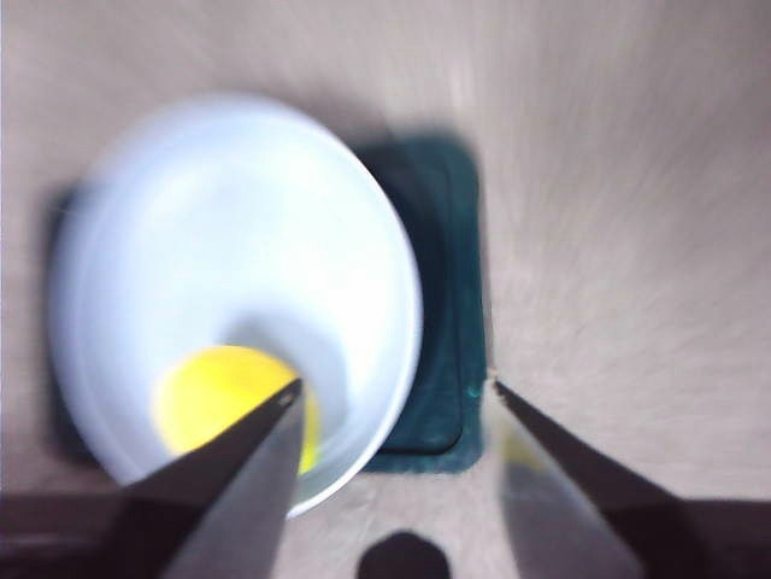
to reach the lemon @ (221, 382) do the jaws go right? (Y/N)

N

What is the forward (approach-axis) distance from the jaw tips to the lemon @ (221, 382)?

9.2 cm

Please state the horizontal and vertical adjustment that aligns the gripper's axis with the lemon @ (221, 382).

7.3 cm to the left and 4.6 cm down

